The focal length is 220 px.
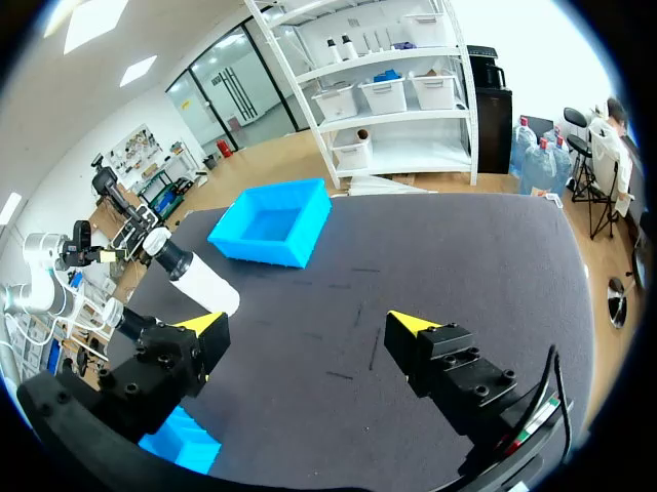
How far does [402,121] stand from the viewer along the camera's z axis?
1519 mm

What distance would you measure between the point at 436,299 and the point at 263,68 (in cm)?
382.2

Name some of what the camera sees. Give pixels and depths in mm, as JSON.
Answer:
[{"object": "bottle", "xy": [196, 278], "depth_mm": 294}]

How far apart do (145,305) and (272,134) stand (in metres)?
3.842

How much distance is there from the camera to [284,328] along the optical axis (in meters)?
0.308

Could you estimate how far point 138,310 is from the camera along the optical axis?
496 mm

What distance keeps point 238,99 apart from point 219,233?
393.2 cm

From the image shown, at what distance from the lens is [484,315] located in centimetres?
20.6

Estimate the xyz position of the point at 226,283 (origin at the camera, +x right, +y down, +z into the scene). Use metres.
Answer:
(-0.159, 0.078, 0.358)

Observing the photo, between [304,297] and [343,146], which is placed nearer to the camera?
[304,297]

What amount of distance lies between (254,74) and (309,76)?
2481mm

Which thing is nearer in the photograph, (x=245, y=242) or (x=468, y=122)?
(x=245, y=242)

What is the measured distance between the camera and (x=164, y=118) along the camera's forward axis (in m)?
3.338

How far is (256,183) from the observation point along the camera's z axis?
2593 mm

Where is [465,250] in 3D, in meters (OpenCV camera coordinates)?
(0.228, 0.017, 0.275)

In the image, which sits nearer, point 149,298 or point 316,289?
point 316,289

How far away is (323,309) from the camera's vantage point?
1.011 ft

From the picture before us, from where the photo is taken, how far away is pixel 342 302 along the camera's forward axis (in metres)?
0.304
